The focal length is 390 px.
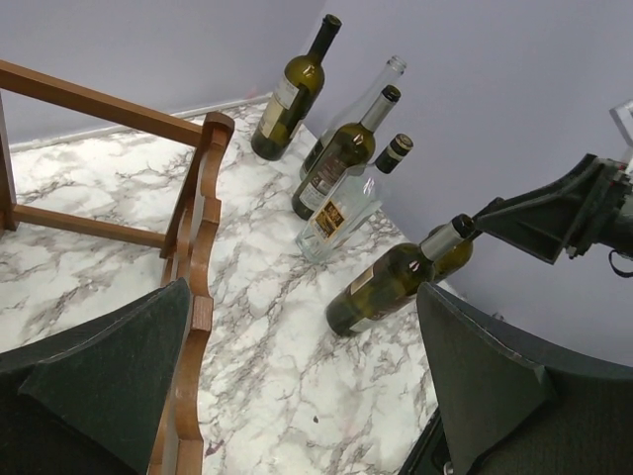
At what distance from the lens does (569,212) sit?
35.6 cm

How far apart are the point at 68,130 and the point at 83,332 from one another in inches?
25.48

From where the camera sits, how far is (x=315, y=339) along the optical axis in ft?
2.029

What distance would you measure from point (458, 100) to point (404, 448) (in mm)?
620

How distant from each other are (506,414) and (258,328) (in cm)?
52.9

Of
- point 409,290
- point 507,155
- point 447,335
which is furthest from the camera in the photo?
point 507,155

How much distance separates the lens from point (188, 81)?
2.365ft

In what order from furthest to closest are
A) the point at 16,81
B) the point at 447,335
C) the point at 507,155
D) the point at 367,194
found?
the point at 507,155, the point at 367,194, the point at 16,81, the point at 447,335

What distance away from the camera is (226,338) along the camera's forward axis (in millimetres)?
550

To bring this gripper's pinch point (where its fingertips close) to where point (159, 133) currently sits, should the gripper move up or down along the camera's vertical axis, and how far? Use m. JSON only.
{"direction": "up", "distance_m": 0.129}

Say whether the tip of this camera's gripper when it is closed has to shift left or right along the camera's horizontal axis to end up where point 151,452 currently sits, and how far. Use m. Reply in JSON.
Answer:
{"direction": "left", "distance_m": 0.045}

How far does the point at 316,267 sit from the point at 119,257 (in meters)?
0.322

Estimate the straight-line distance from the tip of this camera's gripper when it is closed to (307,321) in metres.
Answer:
0.495

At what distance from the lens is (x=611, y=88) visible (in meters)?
0.592

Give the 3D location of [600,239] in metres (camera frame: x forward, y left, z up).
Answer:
(0.364, -0.267, 0.002)

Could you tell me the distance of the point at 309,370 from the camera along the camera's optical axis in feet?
1.916

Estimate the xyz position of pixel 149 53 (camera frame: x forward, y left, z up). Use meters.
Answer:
(0.611, 0.270, 0.299)

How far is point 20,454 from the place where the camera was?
68 mm

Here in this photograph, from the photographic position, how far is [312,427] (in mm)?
539

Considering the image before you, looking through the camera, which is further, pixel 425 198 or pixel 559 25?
pixel 425 198

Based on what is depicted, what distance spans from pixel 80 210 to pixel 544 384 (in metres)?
0.620

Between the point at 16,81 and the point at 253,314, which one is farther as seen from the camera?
the point at 253,314

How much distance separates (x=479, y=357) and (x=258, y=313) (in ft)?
1.730

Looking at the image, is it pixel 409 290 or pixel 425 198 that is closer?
pixel 409 290

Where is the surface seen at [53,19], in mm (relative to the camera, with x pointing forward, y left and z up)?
(474, 328, 275)

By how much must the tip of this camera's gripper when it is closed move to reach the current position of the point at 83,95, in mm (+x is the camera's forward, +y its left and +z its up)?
(200, 208, 152)

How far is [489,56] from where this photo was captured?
0.675 m
